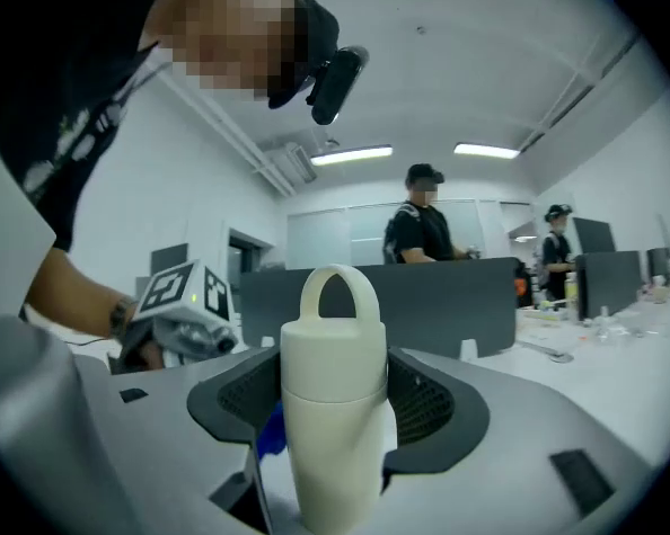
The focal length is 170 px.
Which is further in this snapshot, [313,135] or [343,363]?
[313,135]

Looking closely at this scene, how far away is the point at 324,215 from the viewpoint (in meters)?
2.606

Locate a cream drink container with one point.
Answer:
[332,421]

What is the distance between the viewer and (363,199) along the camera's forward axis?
247.0 centimetres

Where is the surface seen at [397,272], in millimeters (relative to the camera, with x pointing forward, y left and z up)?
(400, -151, -11)

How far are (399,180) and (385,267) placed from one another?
2.502m

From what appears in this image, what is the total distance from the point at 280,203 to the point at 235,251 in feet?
3.735

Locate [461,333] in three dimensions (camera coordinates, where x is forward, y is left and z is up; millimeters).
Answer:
(356, -317, -167)

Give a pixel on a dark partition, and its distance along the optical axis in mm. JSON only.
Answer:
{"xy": [470, 301], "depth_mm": 352}

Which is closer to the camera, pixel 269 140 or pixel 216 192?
pixel 216 192

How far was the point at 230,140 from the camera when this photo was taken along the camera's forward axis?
1.523 m

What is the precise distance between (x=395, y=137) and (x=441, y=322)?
3.119 metres

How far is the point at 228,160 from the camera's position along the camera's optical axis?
1804 mm

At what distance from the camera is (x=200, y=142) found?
1352 mm

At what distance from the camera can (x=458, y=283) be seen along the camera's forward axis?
14.22 inches

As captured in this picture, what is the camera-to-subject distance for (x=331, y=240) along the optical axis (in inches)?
101.10

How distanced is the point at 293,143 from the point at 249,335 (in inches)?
98.46

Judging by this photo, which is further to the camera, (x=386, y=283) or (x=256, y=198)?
(x=256, y=198)

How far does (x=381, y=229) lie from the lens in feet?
7.858
